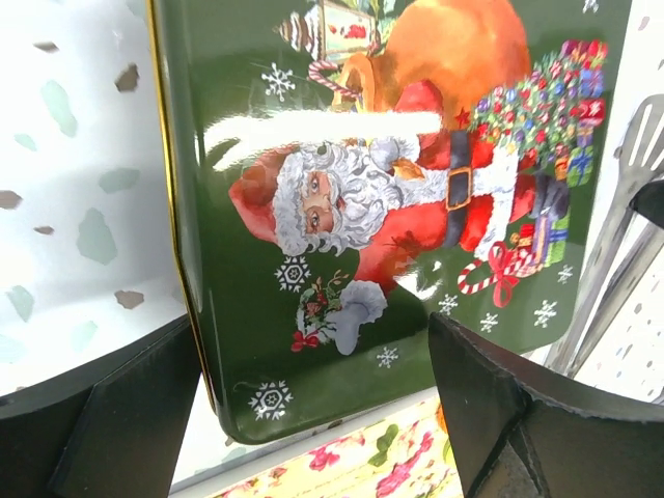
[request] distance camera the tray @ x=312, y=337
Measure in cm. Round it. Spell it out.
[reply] Thirteen centimetres.
